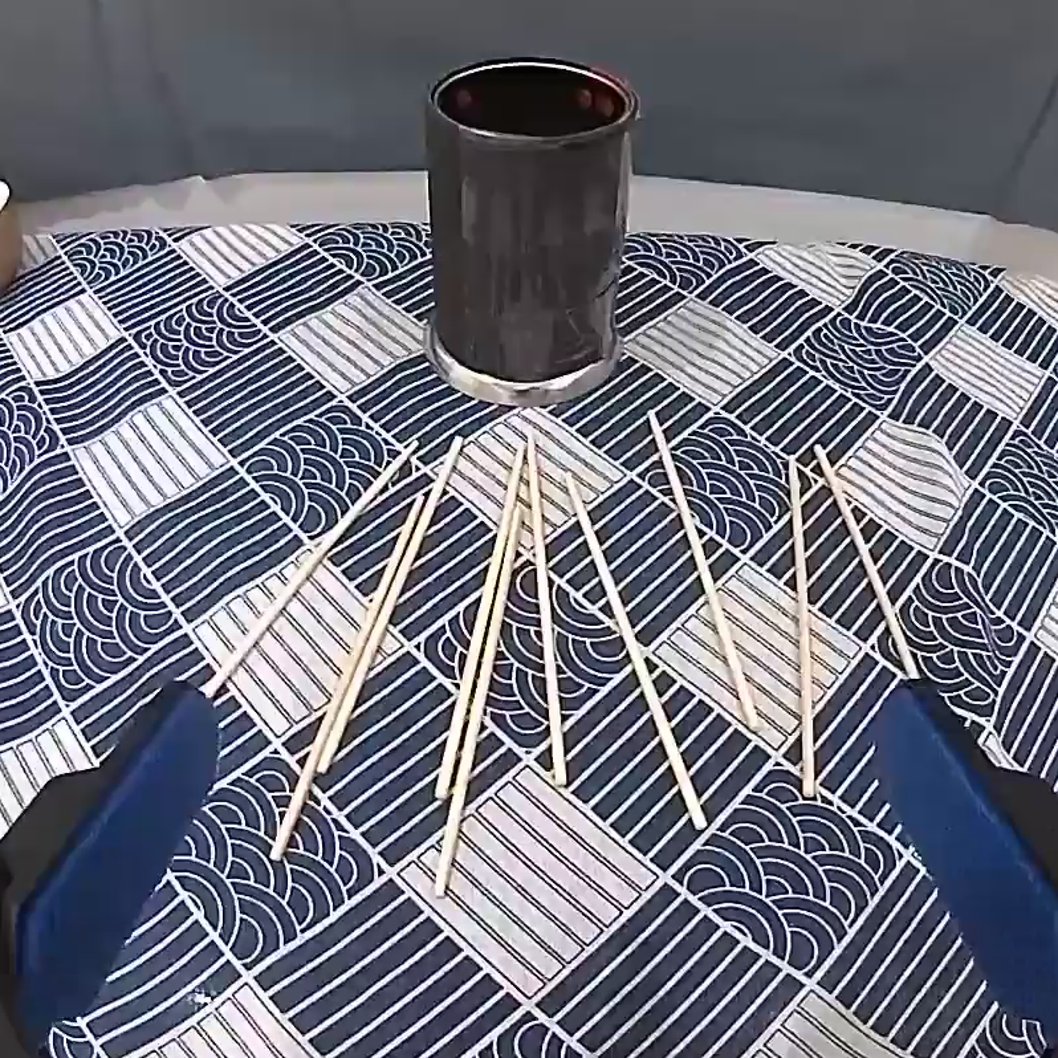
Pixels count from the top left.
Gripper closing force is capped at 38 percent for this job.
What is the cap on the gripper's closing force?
38 percent
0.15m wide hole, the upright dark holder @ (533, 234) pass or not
Yes.
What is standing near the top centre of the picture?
A dark, open-topped metal can
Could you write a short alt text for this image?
A gripper with blue fingers reaches over loose wooden sticks and a dark metal can on a patterned cloth.
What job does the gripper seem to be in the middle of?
Picking up thin wooden sticks
